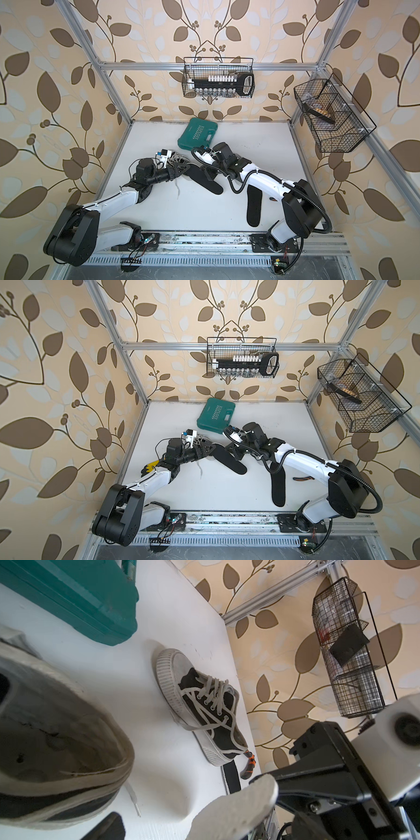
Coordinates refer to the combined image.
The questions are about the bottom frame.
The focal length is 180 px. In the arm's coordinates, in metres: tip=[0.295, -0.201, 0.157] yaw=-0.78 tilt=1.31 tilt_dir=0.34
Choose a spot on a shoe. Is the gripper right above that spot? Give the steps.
Shoe: at (32, 740)
Going straight down, the gripper lands at: (68, 832)
Offset right in the image ≈ -0.057 m
Offset up in the image ≈ 0.051 m
Image right, in the arm's axes = (cos(yaw), sin(yaw)) = (cos(-0.78), sin(-0.78)) = (0.711, -0.703)
Image up, in the arm's axes = (-sin(yaw), cos(yaw)) = (0.703, 0.711)
Move = offset right × image right + offset up × image up = -0.057 × (0.711, -0.703) + 0.051 × (0.703, 0.711) = (-0.005, 0.076) m
Target = tip + move = (0.295, -0.201) + (-0.005, 0.076) = (0.290, -0.125) m
Length of the move = √((-0.005)² + 0.076²) = 0.076 m
Lined up (within 0.02 m)? 0.076 ≥ 0.02, so no
